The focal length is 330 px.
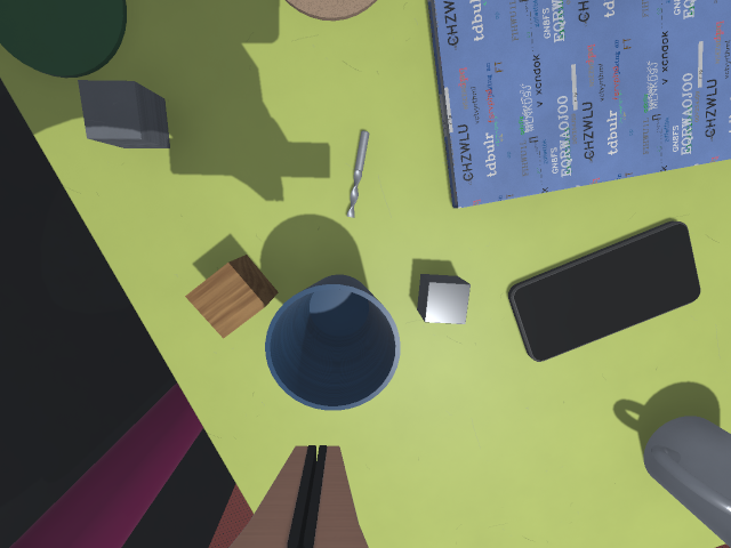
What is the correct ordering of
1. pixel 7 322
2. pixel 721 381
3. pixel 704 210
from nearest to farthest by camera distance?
pixel 704 210, pixel 721 381, pixel 7 322

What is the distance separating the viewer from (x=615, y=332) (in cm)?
28.5

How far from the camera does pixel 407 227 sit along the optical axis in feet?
0.880

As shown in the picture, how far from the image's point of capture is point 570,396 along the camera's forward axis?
304 mm

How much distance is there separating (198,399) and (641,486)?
437 millimetres

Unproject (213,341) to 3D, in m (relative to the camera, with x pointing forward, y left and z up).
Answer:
(0.281, 0.131, -0.058)

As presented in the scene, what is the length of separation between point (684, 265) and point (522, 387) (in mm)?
168

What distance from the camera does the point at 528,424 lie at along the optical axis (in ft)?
1.012

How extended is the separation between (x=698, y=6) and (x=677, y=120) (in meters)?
0.075

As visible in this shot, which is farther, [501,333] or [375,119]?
[501,333]

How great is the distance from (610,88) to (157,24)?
1.082 ft

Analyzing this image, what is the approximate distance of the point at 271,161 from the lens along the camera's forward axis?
25.4 centimetres

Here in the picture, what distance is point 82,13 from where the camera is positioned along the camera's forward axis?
0.745 feet

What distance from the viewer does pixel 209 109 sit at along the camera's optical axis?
0.246 metres

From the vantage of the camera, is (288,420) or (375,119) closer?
(375,119)

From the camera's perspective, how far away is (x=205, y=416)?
0.295 meters

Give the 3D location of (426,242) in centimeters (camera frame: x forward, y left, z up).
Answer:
(27.1, -5.1, 2.6)
